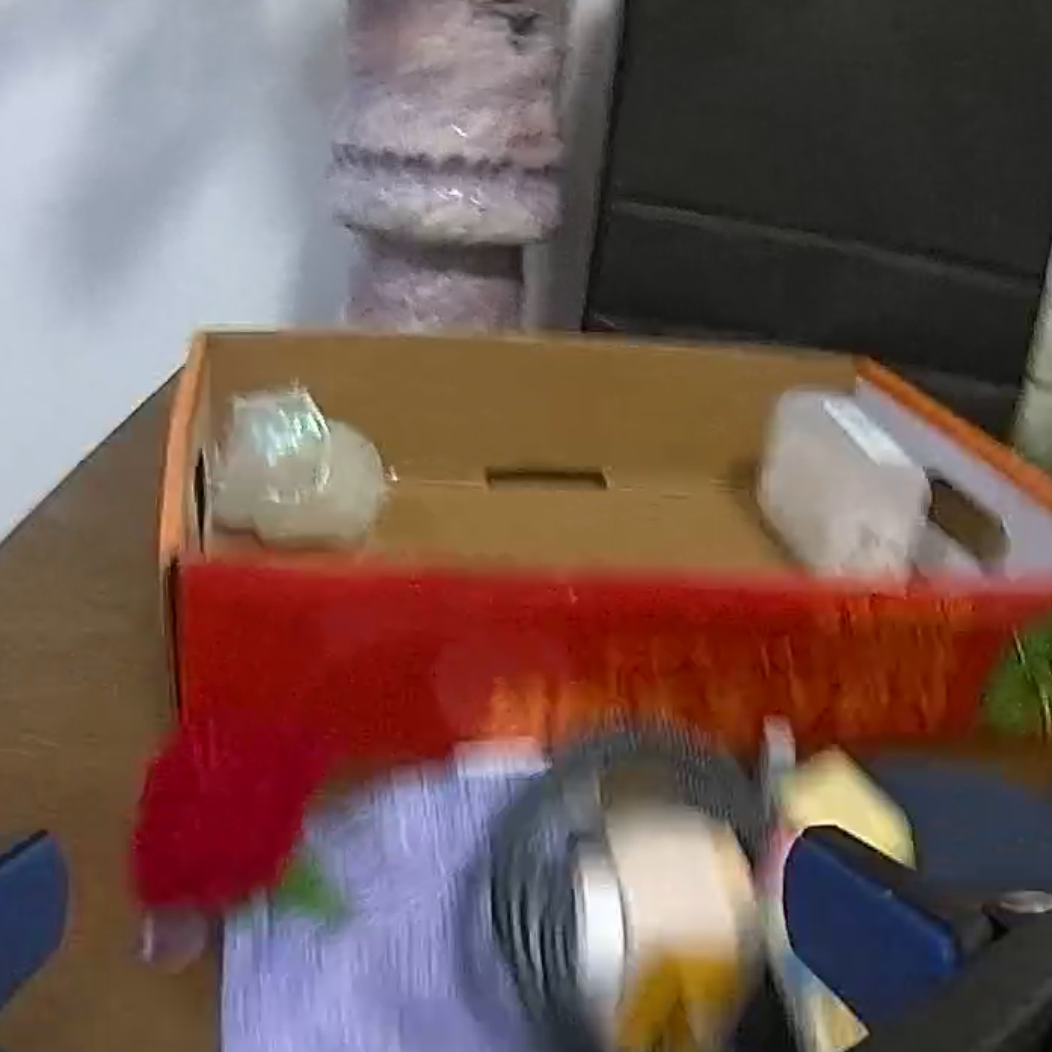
If the robot turned its wrist camera as little as possible so that the red flower seen at (222, 832) just slipped out of view, would it turn left or right?
right
Using only one horizontal arrow key, which one, left or right, walks a crosshair from the red flower seen at (222, 832) onto the metal spring?
right
